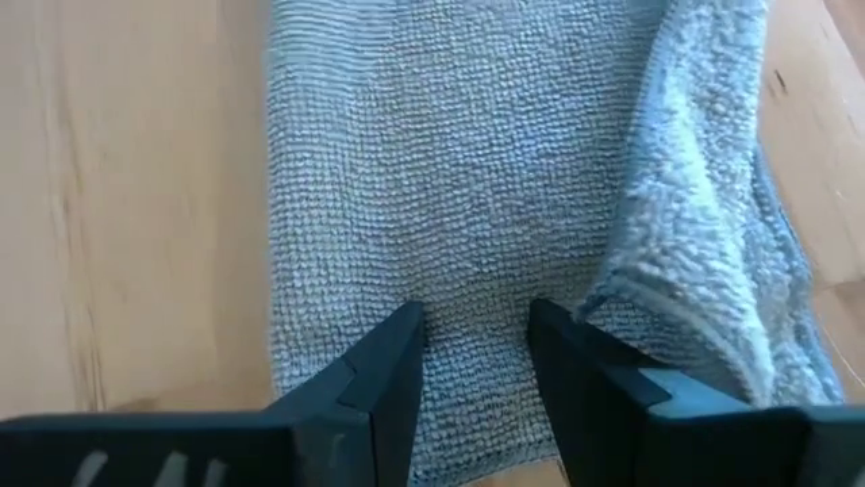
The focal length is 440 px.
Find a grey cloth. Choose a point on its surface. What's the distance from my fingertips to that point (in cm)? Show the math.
Where the fingertips would meet: at (479, 320), depth ~ 10.9 cm
Grey cloth: at (518, 161), depth ~ 11.3 cm
Ahead = object depth - fingertip depth = 11.3 - 10.9 = 0.4 cm
Right of the fingertips ~ 1.0 cm
Down from the fingertips ~ -4.0 cm
Distance = sqrt(ahead**2 + right**2 + down**2) = sqrt(0.4**2 + 1.0**2 + (-4.0)**2) = 4.1 cm
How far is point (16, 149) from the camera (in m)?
0.117
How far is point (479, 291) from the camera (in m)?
0.107
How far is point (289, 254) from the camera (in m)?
0.105
